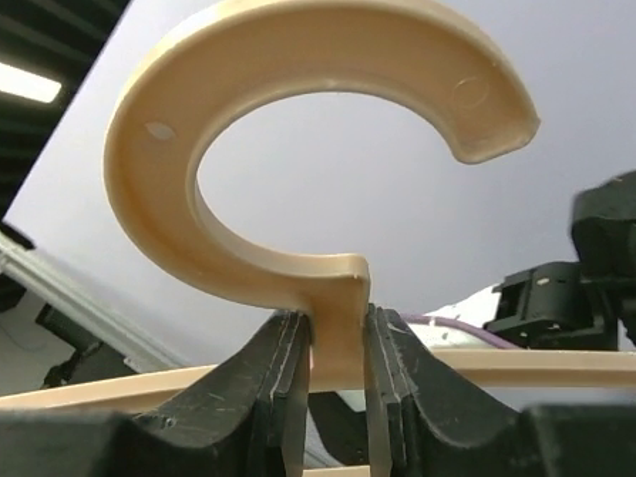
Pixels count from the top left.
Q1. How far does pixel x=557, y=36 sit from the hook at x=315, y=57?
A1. about 30.8 inches

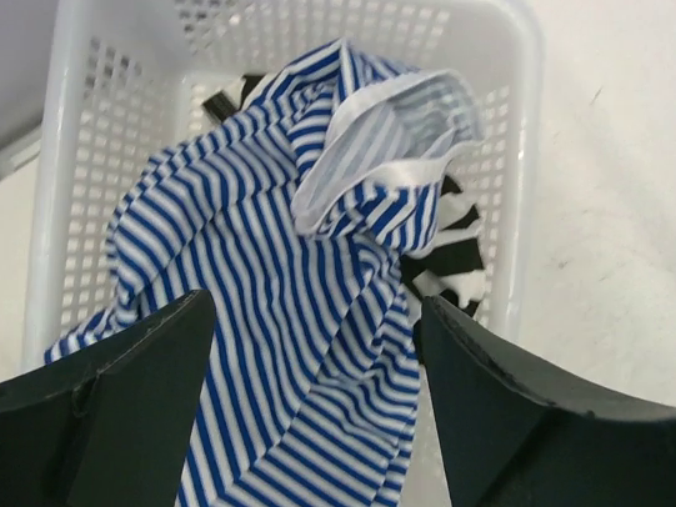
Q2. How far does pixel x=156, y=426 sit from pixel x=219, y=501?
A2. about 7.2 inches

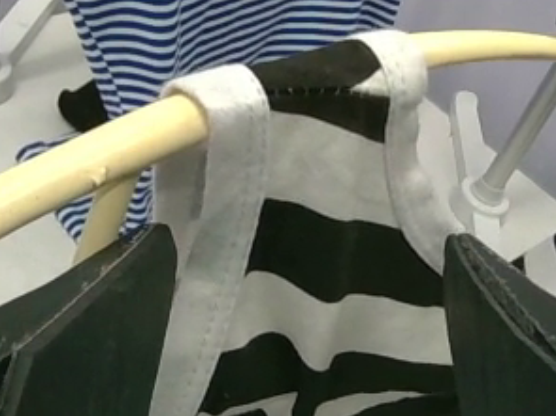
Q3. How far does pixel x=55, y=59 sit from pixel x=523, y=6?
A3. about 20.6 inches

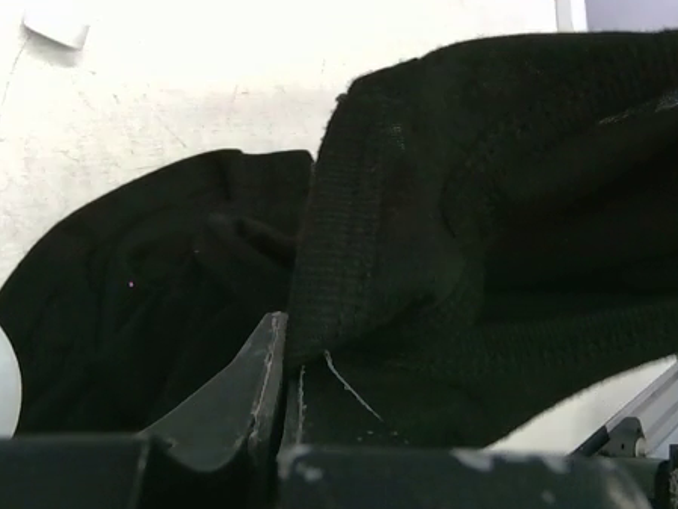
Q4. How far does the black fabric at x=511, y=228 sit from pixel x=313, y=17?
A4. about 13.5 inches

